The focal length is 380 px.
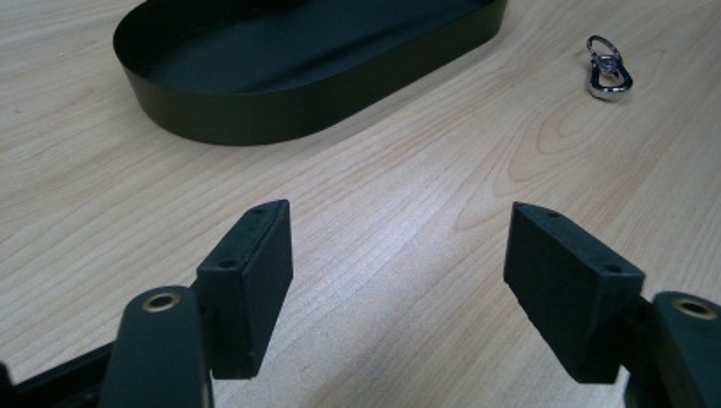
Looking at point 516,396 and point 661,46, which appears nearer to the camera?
point 516,396

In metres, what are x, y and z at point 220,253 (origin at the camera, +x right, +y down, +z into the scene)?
(-0.028, 0.010, 0.076)

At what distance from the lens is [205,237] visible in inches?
6.45

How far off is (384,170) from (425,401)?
0.107 metres

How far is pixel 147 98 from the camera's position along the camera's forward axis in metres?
0.195

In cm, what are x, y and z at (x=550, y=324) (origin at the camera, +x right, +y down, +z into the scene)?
(4.0, 2.5, 8.0)

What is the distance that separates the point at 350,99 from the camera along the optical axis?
21.4cm

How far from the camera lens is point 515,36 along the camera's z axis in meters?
0.291

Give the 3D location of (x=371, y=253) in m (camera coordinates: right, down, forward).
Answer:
(0.005, 0.021, 0.160)

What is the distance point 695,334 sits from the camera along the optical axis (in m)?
0.055

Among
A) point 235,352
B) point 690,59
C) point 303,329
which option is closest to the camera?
point 235,352

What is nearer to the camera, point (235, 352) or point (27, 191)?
point (235, 352)

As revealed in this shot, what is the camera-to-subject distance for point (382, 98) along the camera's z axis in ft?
0.760

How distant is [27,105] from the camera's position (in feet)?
0.730

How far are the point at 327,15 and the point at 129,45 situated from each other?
147 mm

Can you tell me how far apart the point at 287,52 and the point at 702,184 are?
25.2 centimetres

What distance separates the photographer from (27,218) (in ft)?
0.553

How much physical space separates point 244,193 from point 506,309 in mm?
124

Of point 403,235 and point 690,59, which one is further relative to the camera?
point 690,59

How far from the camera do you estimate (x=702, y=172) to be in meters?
0.195

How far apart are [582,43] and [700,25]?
11.3cm

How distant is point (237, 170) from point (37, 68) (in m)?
0.175

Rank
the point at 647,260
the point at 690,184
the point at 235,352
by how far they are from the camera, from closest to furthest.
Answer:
1. the point at 235,352
2. the point at 647,260
3. the point at 690,184
